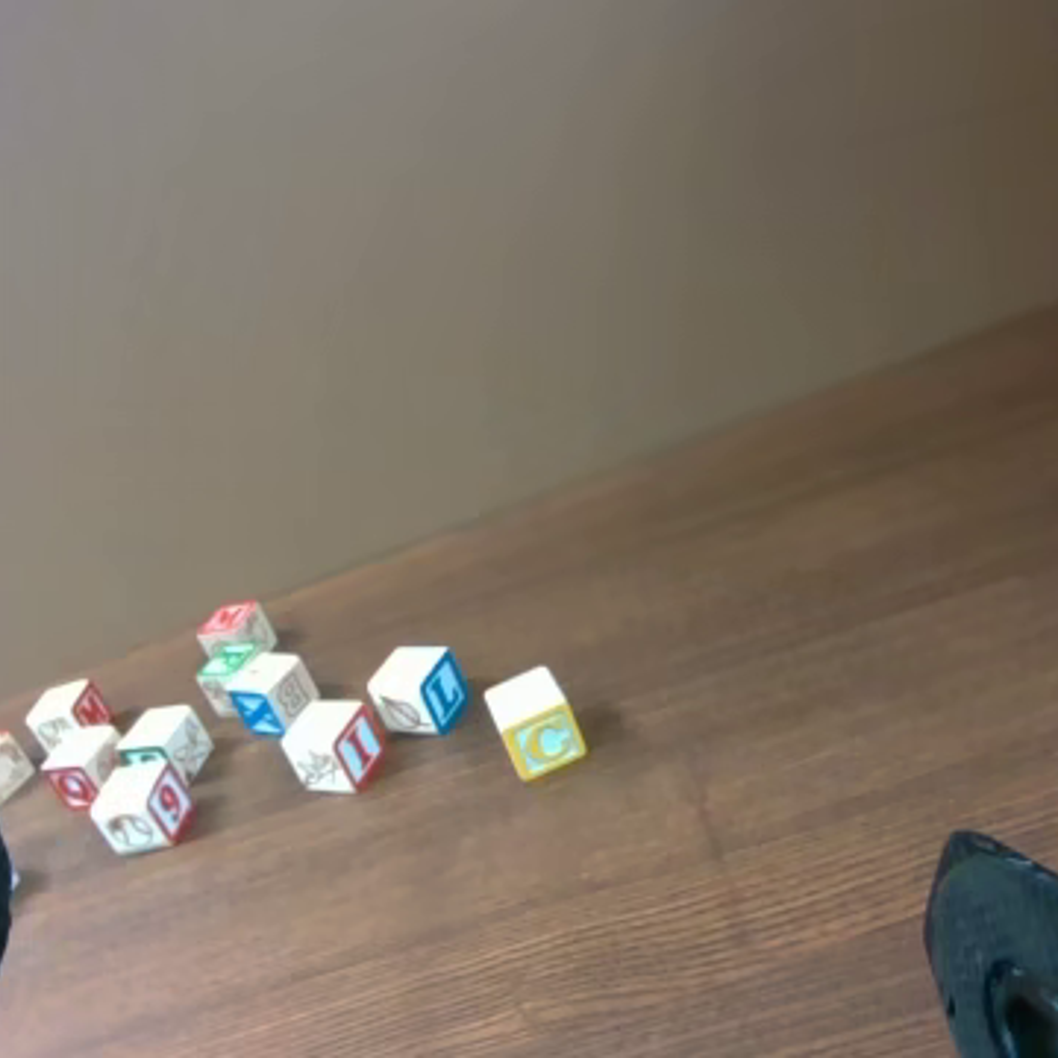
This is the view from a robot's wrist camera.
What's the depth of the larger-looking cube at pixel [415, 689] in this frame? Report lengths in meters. 0.434 m
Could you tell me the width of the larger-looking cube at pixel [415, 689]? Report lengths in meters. 0.045 m
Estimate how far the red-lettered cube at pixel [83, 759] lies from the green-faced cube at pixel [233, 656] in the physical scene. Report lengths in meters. 0.091 m
